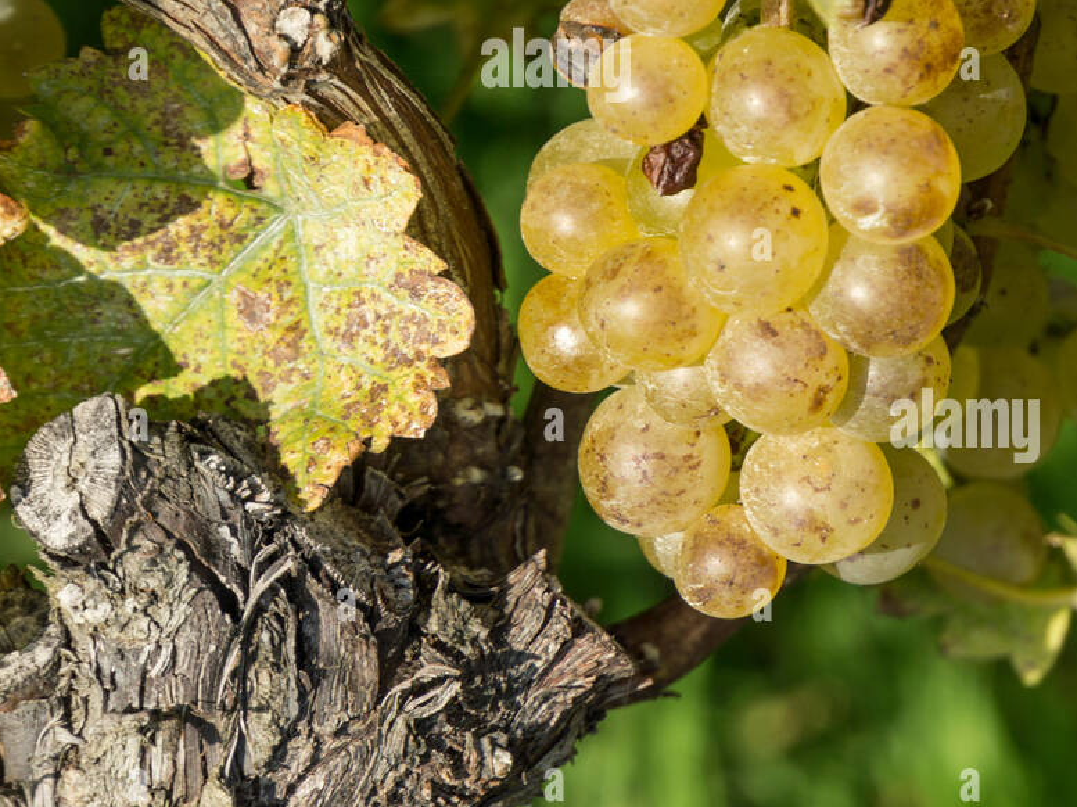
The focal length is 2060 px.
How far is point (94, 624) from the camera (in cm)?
22.1
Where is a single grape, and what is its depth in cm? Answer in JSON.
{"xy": [815, 494], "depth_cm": 21.7}
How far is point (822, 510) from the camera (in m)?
0.217
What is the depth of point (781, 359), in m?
0.210
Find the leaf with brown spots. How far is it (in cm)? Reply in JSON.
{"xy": [216, 262], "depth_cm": 23.4}
